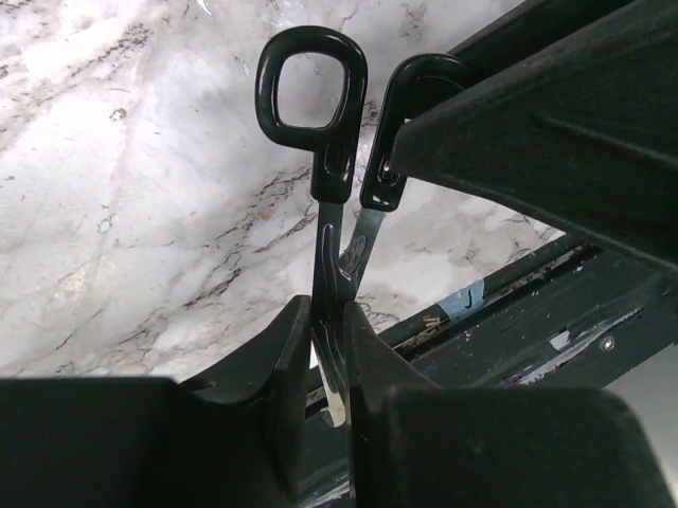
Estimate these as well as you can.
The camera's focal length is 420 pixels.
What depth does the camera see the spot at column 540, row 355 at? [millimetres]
Around 288 millimetres.
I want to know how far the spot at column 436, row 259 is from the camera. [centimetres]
Somewhere near 22.9 centimetres.
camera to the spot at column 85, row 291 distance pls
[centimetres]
About 17.3 centimetres.
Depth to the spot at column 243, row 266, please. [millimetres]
It's about 193 millimetres away.
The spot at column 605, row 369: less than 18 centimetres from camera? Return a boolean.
false
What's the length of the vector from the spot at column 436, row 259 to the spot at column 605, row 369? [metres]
Straight line: 0.195 metres.
